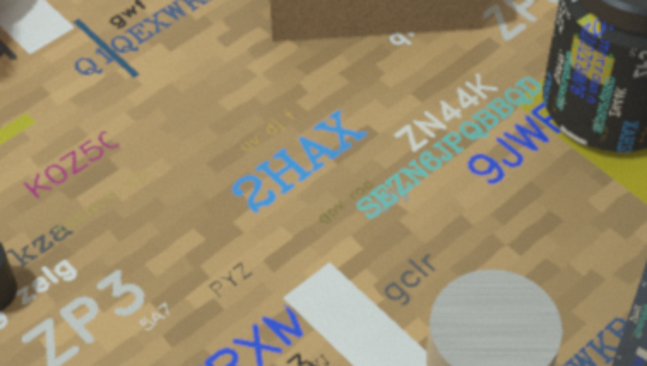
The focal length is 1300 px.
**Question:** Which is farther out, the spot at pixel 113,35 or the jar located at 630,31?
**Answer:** The spot at pixel 113,35 lies farther out.

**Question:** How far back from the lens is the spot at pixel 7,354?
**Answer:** The spot at pixel 7,354 sits about 557 millimeters away.

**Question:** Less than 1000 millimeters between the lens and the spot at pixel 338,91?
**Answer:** Yes

